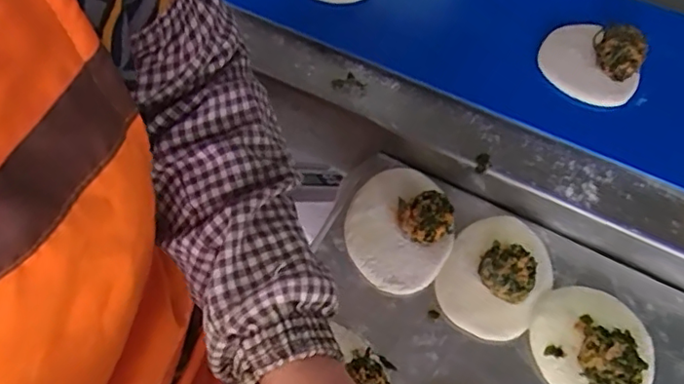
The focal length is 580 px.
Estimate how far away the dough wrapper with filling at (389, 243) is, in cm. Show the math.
Edge pixels: (398, 167), (398, 294)
True size ≈ 10.2 cm
Apparent size = 294 − 167 = 127 px
Depth = focal length × true size ÷ apparent size = 580 × 10.2 ÷ 127 = 46.6 cm
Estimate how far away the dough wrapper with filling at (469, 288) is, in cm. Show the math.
Edge pixels: (526, 225), (464, 330)
True size ≈ 9.5 cm
Apparent size = √((526 − 464)² + (330 − 225)²) = 122 px
Depth = focal length × true size ÷ apparent size = 580 × 9.5 ÷ 122 = 45.2 cm
